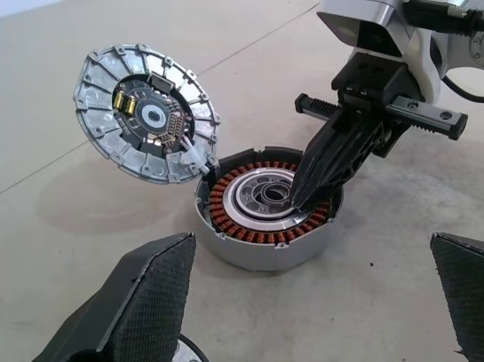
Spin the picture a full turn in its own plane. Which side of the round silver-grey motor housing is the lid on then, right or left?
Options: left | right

left

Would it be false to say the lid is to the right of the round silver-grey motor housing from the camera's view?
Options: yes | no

yes

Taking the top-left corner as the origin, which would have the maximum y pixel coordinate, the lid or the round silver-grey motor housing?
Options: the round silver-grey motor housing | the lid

the round silver-grey motor housing

